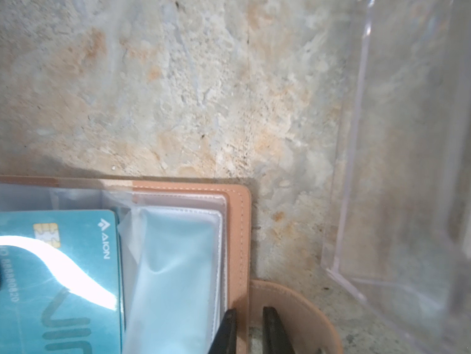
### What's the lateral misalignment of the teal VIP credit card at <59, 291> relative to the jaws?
left: 9.2 cm

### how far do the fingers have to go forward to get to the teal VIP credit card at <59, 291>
0.7 cm

